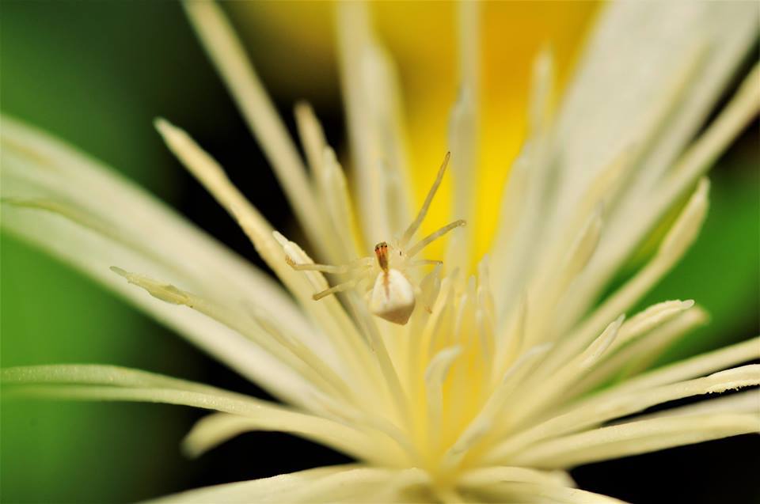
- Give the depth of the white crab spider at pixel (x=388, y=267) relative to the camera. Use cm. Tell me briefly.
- The depth is 6.7 centimeters.
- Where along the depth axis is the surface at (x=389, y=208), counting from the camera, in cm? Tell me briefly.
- I'd estimate 7.8 centimeters.
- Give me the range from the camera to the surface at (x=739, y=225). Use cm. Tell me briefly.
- Depth: 8.8 centimeters.
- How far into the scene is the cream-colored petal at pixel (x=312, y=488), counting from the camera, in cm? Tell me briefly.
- The camera is 6.6 centimeters from the cream-colored petal at pixel (x=312, y=488).
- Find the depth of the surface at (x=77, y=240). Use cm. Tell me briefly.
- Roughly 8.0 centimeters.
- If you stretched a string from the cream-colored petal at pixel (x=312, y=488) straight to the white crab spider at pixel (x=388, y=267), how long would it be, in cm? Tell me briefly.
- Around 1.1 centimeters, point to point.
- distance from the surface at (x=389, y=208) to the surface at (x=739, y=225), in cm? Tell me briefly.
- The distance is about 2.4 centimeters.
